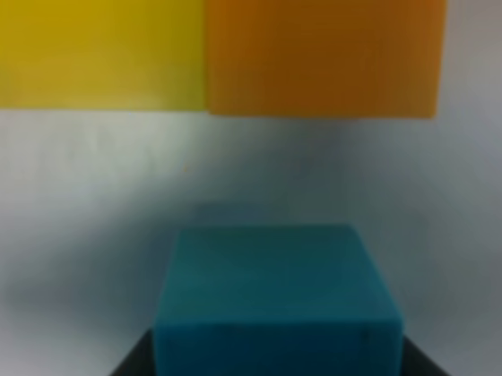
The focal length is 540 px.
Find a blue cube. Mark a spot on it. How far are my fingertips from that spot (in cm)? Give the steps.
Where the fingertips would meet: at (256, 351), depth ≈ 12.0 cm
Blue cube: at (279, 305), depth ≈ 9.3 cm
Ahead = object depth - fingertip depth = 9.3 - 12.0 = -2.7 cm
Right of the fingertips ≈ 0.3 cm
Down from the fingertips ≈ -1.5 cm
Total distance = √(ahead² + right² + down²) = √((-2.7)² + 0.3² + (-1.5)²) = 3.1 cm
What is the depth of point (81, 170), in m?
0.136
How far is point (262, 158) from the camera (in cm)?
13.6
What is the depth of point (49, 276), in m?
0.142
